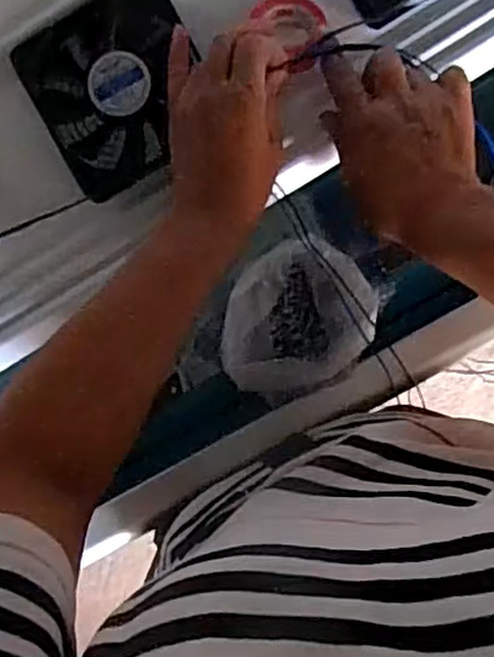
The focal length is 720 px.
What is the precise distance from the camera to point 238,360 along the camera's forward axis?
0.531m

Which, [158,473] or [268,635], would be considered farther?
[158,473]

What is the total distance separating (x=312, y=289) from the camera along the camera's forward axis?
0.539 meters

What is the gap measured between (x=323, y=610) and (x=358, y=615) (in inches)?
0.49

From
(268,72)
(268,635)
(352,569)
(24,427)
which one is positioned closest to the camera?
(268,635)

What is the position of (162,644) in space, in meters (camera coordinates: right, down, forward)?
(-0.030, 0.113, 0.248)

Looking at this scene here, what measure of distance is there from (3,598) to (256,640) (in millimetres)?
105

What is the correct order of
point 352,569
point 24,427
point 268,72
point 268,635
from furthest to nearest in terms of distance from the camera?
point 268,72
point 24,427
point 352,569
point 268,635

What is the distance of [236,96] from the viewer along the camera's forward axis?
0.469 metres

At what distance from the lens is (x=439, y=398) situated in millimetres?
1389

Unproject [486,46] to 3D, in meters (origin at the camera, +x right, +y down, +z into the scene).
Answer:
(0.172, -0.203, 0.538)

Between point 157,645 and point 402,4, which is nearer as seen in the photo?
point 157,645

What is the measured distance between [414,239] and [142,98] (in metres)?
0.220

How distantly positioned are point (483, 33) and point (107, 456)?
0.407 meters

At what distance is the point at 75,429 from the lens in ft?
1.246

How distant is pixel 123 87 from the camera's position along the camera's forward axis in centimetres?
51.4

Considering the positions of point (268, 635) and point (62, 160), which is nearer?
point (268, 635)

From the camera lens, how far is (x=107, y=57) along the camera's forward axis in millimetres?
512

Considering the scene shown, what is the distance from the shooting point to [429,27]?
54.5 cm

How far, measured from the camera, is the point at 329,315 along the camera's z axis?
0.539m

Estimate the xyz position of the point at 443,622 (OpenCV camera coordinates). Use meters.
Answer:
(0.065, 0.098, 0.236)

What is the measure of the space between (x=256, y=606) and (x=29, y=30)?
17.43 inches

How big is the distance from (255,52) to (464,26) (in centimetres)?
17.6
